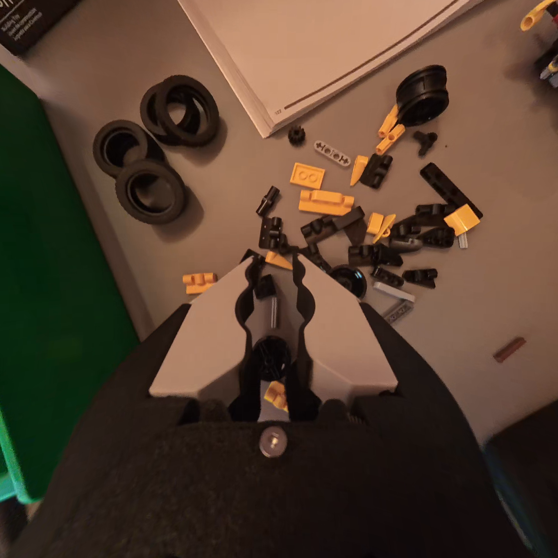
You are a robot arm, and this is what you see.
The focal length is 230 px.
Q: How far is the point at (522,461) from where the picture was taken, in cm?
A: 15.3 centimeters from the camera.
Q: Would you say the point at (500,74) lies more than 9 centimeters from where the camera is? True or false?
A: true
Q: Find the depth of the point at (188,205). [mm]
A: Somewhere near 189 millimeters.
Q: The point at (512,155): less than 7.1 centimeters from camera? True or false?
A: false
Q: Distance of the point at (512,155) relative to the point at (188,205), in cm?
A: Best guess: 25.0 centimeters.
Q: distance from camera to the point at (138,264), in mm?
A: It's 190 millimeters away.
